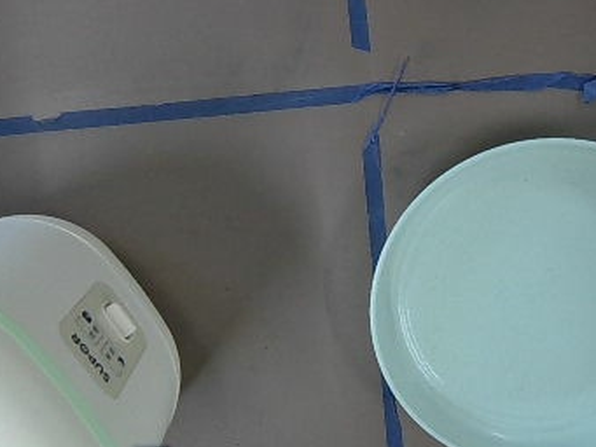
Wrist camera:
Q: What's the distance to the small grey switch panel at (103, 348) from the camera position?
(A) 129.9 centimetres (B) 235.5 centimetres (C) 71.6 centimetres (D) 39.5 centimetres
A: D
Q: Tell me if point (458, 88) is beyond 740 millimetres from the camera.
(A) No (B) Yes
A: A
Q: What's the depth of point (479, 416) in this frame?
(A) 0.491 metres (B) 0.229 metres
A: A
